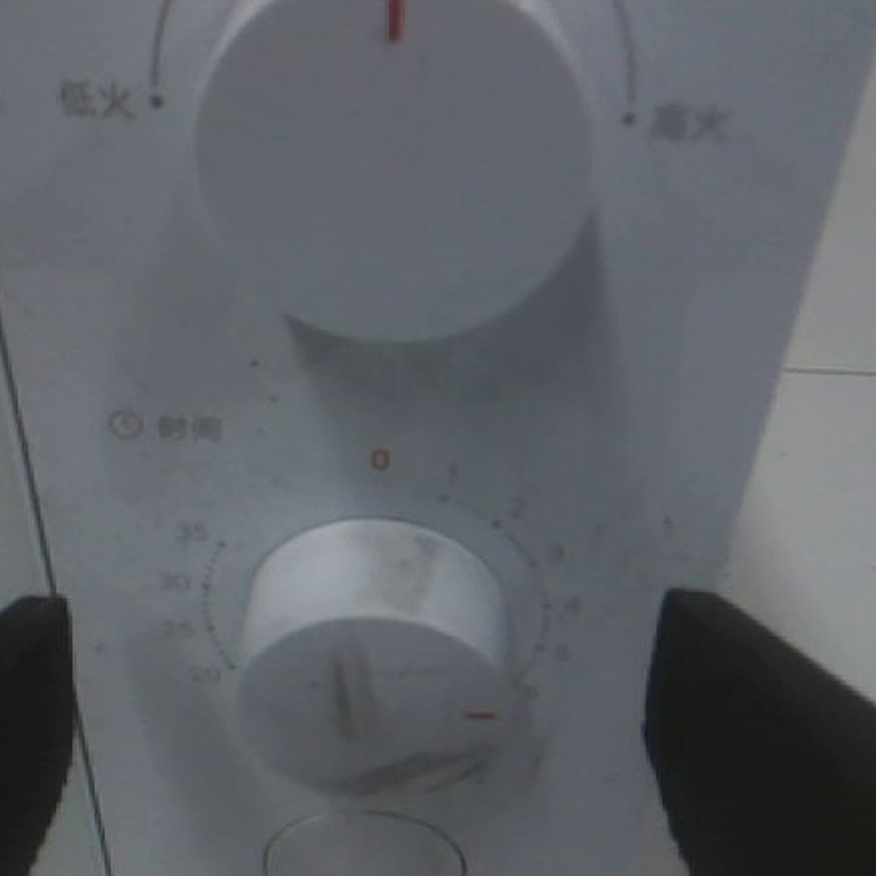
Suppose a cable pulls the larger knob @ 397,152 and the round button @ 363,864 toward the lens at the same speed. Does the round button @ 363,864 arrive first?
no
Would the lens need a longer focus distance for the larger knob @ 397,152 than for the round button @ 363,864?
no
